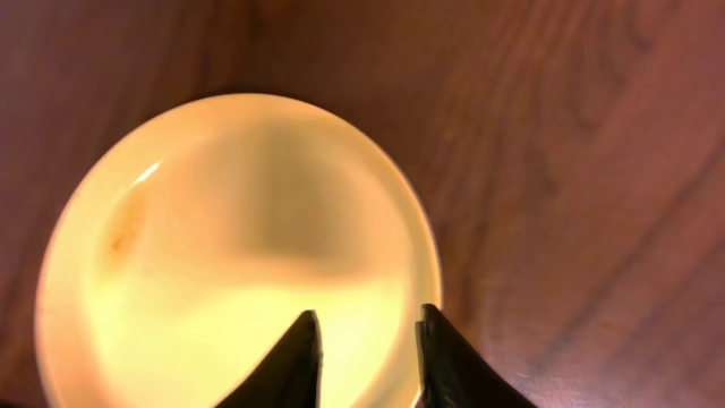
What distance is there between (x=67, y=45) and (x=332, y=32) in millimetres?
167

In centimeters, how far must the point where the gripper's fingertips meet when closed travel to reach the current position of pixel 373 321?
8.7

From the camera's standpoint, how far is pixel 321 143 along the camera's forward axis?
189 mm

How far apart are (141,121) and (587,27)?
25.0cm

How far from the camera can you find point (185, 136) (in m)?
0.194

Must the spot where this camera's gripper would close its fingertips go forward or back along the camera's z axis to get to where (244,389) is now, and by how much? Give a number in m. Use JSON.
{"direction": "back", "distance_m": 0.035}

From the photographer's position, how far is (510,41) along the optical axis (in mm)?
193

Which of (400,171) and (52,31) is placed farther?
(52,31)

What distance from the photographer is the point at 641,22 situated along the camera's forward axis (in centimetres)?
18.6

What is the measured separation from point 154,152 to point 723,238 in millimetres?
279

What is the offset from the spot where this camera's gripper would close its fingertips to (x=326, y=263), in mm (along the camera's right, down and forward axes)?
(-16, -4, 91)

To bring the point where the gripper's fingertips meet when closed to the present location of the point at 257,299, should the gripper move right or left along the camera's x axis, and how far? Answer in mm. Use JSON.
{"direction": "left", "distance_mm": 52}

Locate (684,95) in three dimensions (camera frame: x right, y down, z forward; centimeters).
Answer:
(15.9, -5.2, 17.8)

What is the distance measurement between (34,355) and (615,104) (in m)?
0.334

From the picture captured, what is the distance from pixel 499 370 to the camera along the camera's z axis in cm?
17.1

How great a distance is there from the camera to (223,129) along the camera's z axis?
0.194 metres

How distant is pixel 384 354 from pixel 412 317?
0.022m

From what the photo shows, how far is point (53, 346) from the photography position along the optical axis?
174 mm

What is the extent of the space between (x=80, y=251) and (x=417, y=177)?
6.82 inches

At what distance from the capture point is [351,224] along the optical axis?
185 millimetres

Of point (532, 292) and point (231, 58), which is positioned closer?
point (532, 292)

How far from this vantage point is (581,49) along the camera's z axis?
188mm

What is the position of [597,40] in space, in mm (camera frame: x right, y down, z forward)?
(123, -83, 187)

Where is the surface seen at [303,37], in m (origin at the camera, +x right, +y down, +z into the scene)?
(-0.032, -0.093, 0.207)

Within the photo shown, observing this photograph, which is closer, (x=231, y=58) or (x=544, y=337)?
(x=544, y=337)
